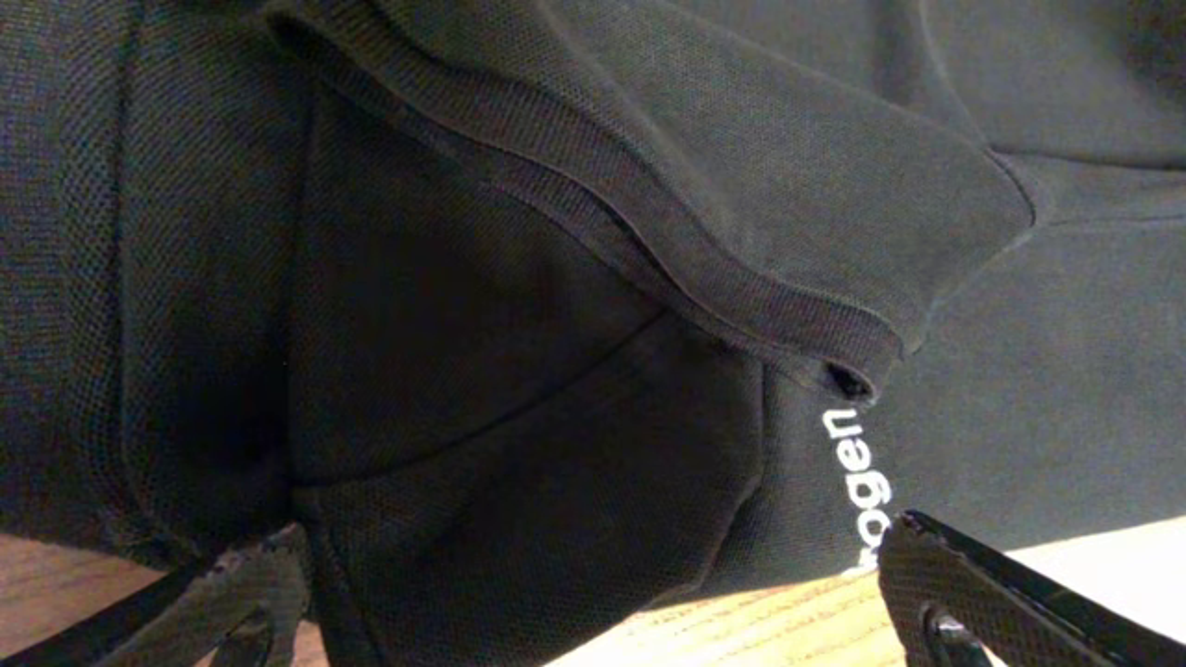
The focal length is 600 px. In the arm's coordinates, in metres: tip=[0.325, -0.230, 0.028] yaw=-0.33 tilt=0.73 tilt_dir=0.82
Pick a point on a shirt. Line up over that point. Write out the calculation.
Shirt: at (558, 334)
Spot straight below the gripper: (571, 538)
Gap right in the picture ≈ -0.001 m
Gap up in the picture ≈ 0.038 m
Picture right, in the arm's axes = (cos(yaw), sin(yaw)) = (cos(-0.33), sin(-0.33)) = (0.946, -0.324)
Picture up, in the arm's axes = (-sin(yaw), cos(yaw)) = (0.324, 0.946)
Move = gap right * picture right + gap up * picture up = -0.001 * (0.946, -0.324) + 0.038 * (0.324, 0.946) = (0.011, 0.036) m
Goal = tip + move = (0.325, -0.230) + (0.011, 0.036) = (0.336, -0.194) m
Distance to move = sqrt(0.011^2 + 0.036^2) = 0.038 m
Already lined up (within 0.02 m)? 0.038 >= 0.02, so no
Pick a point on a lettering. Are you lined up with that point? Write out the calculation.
Lettering: at (857, 484)
Spot straight below the gripper: (571, 538)
Gap right in the picture ≈ 0.074 m
Gap up in the picture ≈ 0.009 m
Picture right, in the arm's axes = (cos(yaw), sin(yaw)) = (cos(-0.33), sin(-0.33)) = (0.946, -0.324)
Picture up, in the arm's axes = (-sin(yaw), cos(yaw)) = (0.324, 0.946)
Move = gap right * picture right + gap up * picture up = 0.074 * (0.946, -0.324) + 0.009 * (0.324, 0.946) = (0.073, -0.015) m
Goal = tip + move = (0.325, -0.230) + (0.073, -0.015) = (0.398, -0.245) m
Distance to move = sqrt(0.073^2 + (-0.015)^2) = 0.075 m
Lined up (within 0.02 m)? 0.075 >= 0.02, so no
